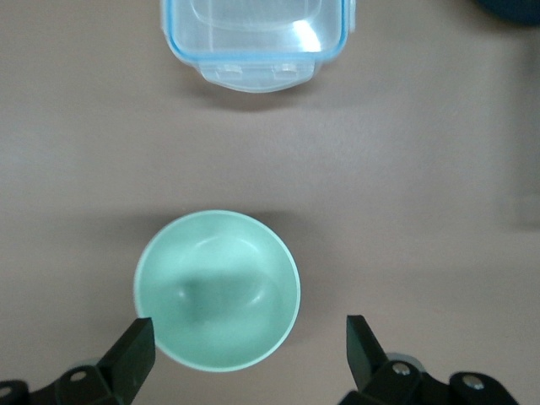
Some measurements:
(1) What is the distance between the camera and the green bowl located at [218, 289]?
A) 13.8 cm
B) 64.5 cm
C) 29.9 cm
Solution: C
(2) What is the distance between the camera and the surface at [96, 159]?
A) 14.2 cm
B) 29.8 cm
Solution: B
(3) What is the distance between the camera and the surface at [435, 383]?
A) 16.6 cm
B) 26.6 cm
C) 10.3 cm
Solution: C
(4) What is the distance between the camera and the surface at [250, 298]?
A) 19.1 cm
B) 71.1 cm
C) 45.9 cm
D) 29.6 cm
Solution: D
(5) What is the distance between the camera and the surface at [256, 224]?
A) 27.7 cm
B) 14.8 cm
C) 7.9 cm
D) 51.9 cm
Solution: A
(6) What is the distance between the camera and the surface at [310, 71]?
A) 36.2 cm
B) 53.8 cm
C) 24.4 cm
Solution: C
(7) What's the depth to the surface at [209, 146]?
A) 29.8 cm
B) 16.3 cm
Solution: A
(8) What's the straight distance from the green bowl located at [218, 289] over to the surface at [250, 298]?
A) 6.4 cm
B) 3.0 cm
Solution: B
